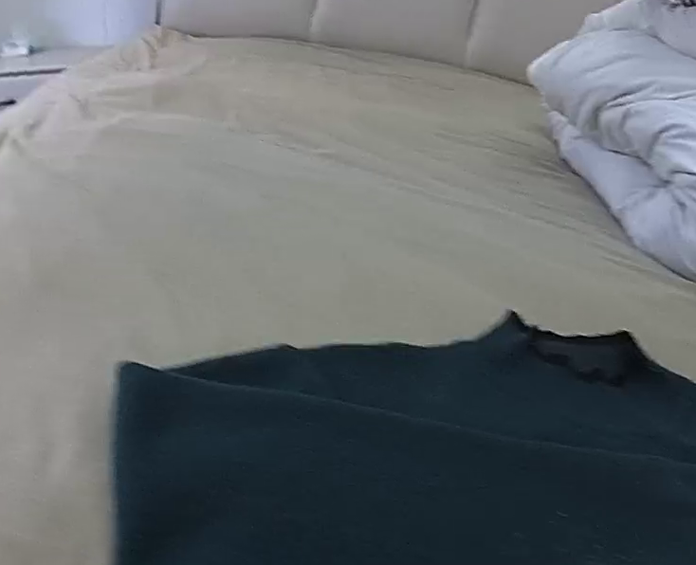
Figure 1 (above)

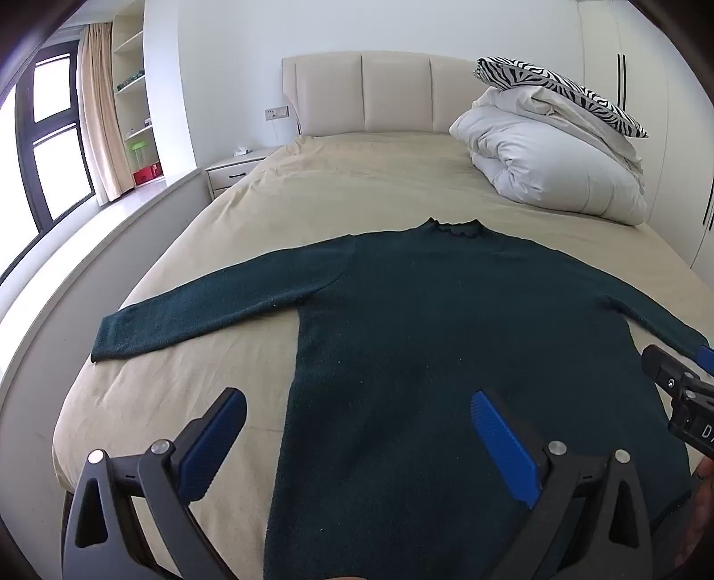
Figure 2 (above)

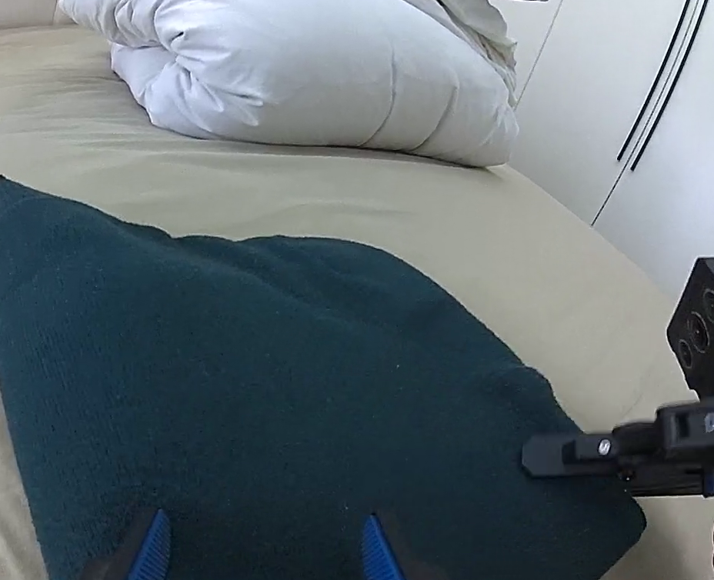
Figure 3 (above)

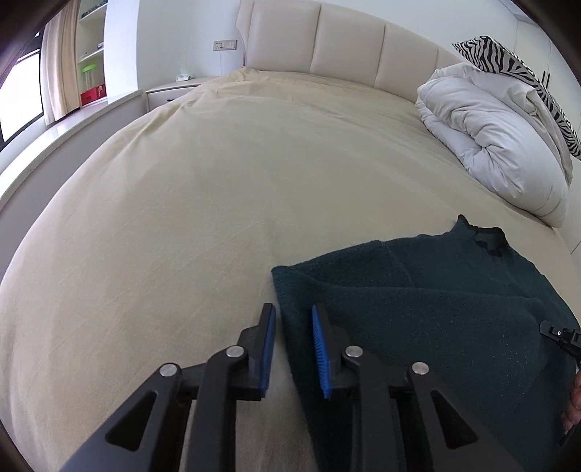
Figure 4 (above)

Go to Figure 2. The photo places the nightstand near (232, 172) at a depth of 150.3 cm.
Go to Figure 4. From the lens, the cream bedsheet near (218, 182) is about 19.0 cm away.
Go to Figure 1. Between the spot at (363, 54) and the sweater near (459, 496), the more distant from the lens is the spot at (363, 54).
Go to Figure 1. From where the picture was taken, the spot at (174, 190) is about 46.6 cm away.
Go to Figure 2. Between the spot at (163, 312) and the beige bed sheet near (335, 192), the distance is 45.1 cm.
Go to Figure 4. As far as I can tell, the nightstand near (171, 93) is 102.0 cm from the camera.
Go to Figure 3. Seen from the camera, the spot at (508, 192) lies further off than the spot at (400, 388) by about 56.5 cm.
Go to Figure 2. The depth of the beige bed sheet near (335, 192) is 59.0 cm.
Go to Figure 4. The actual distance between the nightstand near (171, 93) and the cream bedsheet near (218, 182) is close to 146.3 cm.
